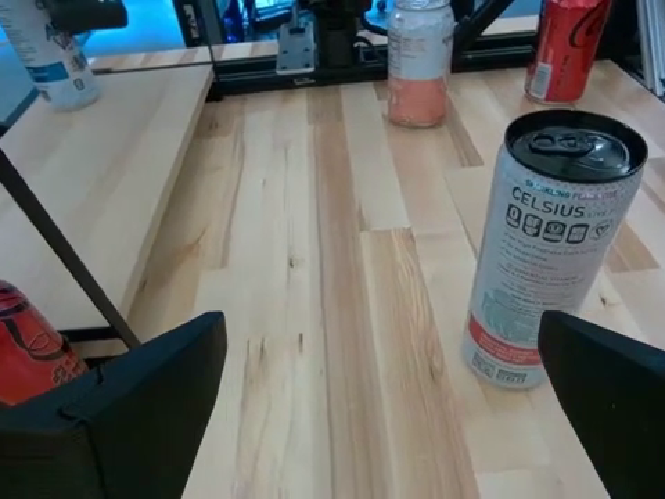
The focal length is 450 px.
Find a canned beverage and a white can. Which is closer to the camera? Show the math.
Canned beverage: pixel (570, 154), depth ≈ 18.8 cm
White can: pixel (47, 49), depth ≈ 44.3 cm
Compare the depths: 18.8 < 44.3
Closer: canned beverage
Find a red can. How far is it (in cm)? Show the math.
Location: (577, 22)
Edge pixels: (538, 42), (595, 55)
Size in the image = √((595 - 538)² + (55 - 42)²) = 58 px
True size ≈ 7.1 cm
Distance = focal length × true size / size in the image = 450 × 7.1 / 58 = 55.1 cm
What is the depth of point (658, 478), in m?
0.072
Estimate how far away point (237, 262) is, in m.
0.379
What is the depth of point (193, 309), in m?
0.345
